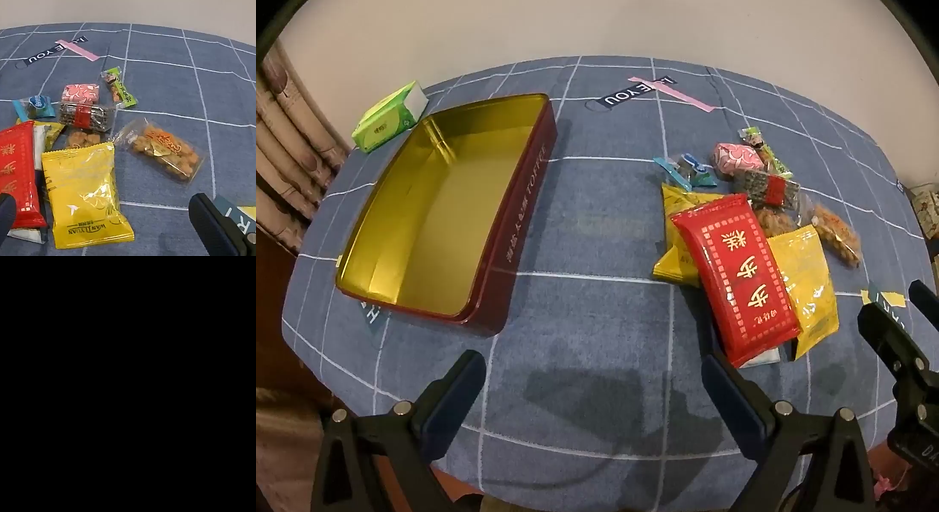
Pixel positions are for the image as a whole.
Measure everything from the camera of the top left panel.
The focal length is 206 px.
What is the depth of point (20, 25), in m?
0.498
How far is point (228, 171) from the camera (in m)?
0.206
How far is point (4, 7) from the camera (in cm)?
45.5
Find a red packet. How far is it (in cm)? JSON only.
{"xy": [12, 172], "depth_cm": 17.9}
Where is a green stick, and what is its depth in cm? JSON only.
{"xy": [120, 89], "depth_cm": 27.9}
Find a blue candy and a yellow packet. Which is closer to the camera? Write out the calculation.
Blue candy: pixel (35, 106), depth: about 25.8 cm
Yellow packet: pixel (87, 196), depth: about 17.5 cm
Depths: 17.5 < 25.8
Closer to the camera: yellow packet
